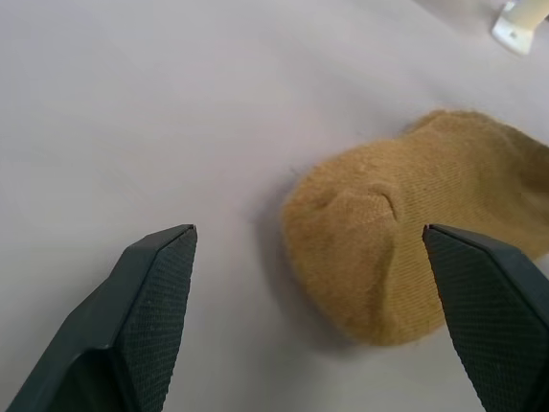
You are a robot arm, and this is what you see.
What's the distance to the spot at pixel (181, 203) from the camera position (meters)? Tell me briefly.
I'd say 0.123 m.
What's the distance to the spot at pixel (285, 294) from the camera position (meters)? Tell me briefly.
I'd estimate 0.115 m.
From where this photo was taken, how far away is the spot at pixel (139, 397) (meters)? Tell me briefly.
The camera is 0.063 m from the spot at pixel (139, 397).
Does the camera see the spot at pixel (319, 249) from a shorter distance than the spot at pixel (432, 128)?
yes
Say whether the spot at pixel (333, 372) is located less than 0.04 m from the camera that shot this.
no
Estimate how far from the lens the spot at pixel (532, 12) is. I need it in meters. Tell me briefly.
Close to 0.423 m.
